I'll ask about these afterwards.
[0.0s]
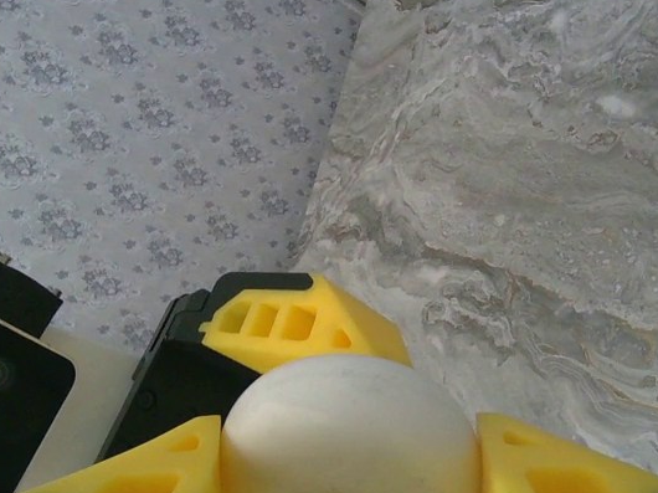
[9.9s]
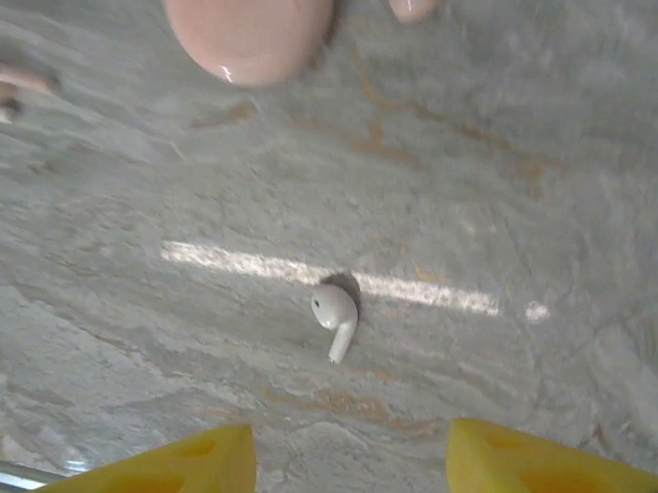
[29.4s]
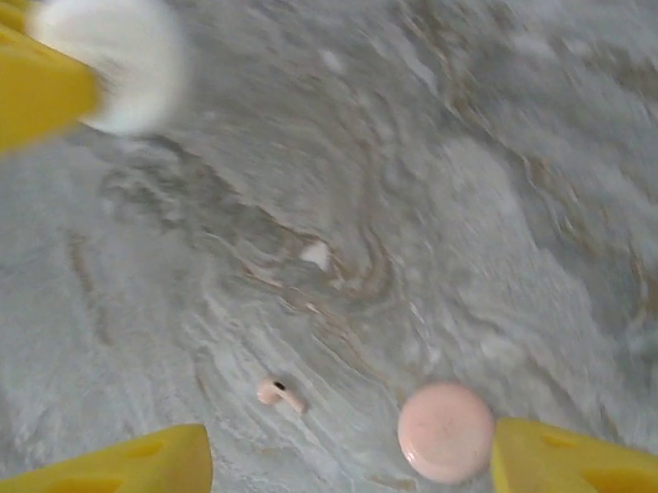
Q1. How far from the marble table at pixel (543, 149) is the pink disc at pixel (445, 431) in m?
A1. 0.191 m

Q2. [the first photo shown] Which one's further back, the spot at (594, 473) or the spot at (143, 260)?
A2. the spot at (143, 260)

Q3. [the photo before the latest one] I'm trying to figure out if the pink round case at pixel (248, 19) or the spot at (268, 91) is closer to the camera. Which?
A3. the pink round case at pixel (248, 19)

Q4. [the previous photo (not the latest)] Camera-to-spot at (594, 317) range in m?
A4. 0.163 m

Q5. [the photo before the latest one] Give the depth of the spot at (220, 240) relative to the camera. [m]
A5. 0.187 m

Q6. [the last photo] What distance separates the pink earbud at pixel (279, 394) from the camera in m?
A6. 0.282 m

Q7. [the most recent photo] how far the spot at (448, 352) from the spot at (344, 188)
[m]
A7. 0.138 m

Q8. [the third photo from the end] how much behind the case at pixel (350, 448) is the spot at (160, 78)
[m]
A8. 0.576 m

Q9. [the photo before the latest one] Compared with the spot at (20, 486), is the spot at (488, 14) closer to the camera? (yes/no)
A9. yes

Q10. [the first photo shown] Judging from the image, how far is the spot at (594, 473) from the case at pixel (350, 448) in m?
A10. 0.035 m

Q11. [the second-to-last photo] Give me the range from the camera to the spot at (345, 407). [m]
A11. 0.200 m

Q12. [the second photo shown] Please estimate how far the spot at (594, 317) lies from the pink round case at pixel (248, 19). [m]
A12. 0.146 m

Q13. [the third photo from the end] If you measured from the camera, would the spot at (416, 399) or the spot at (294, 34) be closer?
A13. the spot at (416, 399)

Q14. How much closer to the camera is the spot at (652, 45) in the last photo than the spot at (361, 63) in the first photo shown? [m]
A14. 0.365 m

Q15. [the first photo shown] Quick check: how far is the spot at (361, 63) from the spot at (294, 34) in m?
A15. 0.126 m

